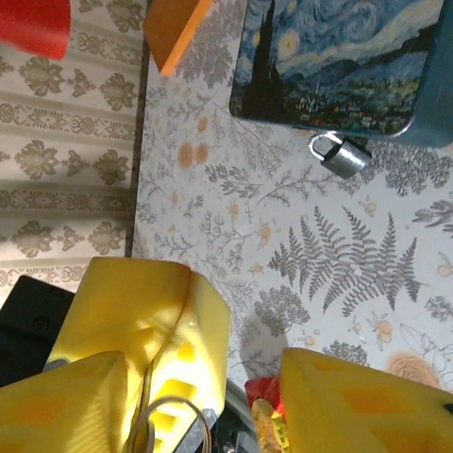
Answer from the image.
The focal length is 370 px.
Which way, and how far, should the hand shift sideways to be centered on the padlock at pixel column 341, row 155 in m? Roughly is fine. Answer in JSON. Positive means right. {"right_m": 0.12}
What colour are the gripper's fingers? The gripper's fingers are yellow.
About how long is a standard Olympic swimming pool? 50 metres
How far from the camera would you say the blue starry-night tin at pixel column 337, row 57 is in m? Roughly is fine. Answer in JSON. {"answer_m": 0.25}
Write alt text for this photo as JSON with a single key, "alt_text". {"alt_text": "A wrist camera view of yellow gripper fingers over a cloth printed with ferns and flowers, with a padlock beside a box decorated with a swirling night sky painting."}
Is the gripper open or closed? The gripper is open, with a gap between its fingers.
